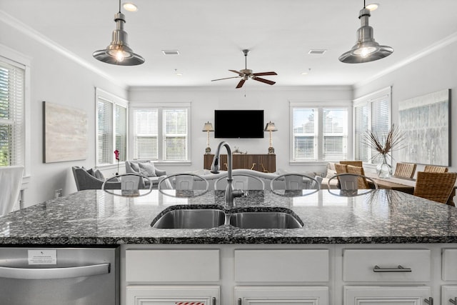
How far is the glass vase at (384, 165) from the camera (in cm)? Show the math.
Opposite edges: (384, 155), (384, 178)
Actual span: about 33.7 cm
Span in pixels = 178 - 155 = 23 px
Focal length: about 290 px
Distance = focal length * actual span / span in pixels = 290 * 33.7 / 23 = 424.9 cm
